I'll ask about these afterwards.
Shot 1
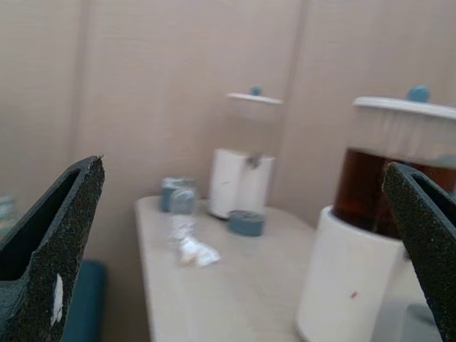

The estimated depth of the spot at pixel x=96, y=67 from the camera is 4.7 ft.
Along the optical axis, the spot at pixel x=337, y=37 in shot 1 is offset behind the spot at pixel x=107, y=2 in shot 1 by 0.8 ft.
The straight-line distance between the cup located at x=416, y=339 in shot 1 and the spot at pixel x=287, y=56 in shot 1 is 4.3 ft.
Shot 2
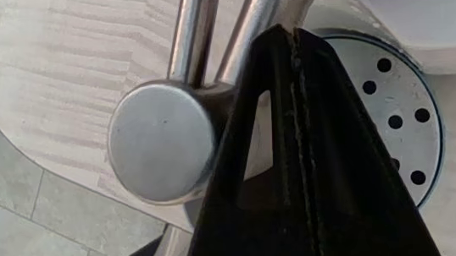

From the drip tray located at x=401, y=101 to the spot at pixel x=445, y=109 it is 0.2 ft.
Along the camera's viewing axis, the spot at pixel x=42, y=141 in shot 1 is 4.6 ft out.
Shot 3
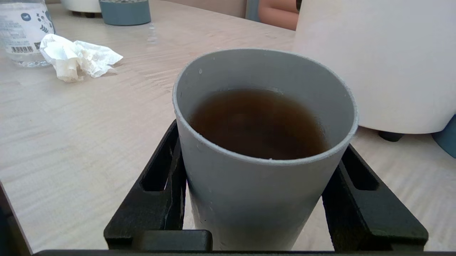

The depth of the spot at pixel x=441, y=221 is 0.6 ft.
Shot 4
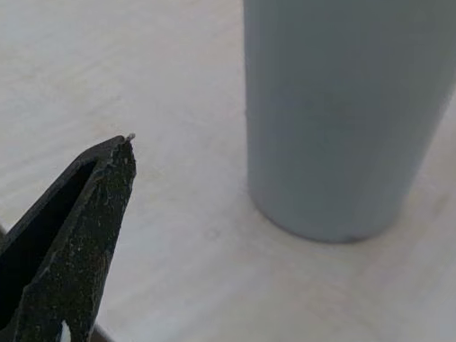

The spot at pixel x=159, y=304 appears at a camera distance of 0.6 ft.
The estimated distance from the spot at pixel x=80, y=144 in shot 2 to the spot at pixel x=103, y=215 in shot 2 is 3.3 ft.
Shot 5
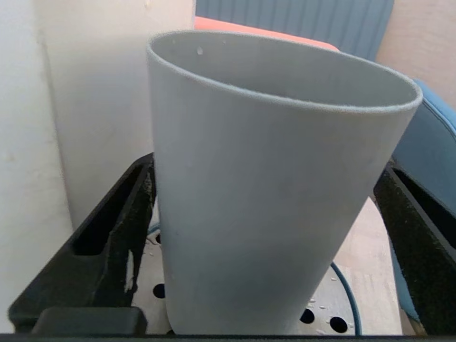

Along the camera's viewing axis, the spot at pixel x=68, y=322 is 0.2 ft out.
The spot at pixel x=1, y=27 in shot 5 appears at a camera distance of 0.3 ft.
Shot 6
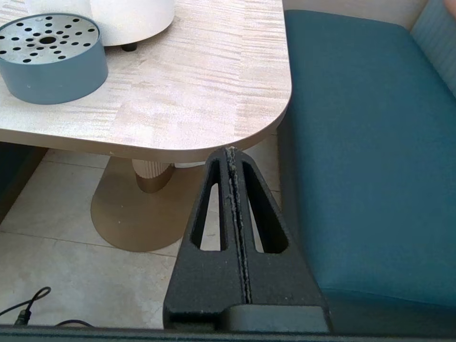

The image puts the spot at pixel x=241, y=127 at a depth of 1.0 ft.
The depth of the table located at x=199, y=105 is 1.1 ft.
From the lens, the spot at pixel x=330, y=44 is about 3.3 ft away.
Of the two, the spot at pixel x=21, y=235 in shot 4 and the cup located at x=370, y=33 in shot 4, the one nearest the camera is the spot at pixel x=21, y=235 in shot 4.
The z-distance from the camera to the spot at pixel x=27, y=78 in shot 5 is 0.3 ft.
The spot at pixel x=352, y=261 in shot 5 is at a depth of 0.9 ft.
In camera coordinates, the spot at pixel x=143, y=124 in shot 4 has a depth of 0.8 ft.
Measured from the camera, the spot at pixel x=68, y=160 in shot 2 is 1.4 ft away.
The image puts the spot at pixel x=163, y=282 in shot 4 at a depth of 0.6 ft.
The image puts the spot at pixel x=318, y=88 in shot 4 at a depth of 0.5 ft.
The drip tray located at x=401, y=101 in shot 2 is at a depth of 0.9 ft.
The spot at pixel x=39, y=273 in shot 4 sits 0.3 ft from the camera.
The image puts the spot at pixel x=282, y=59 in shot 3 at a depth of 0.3 ft.
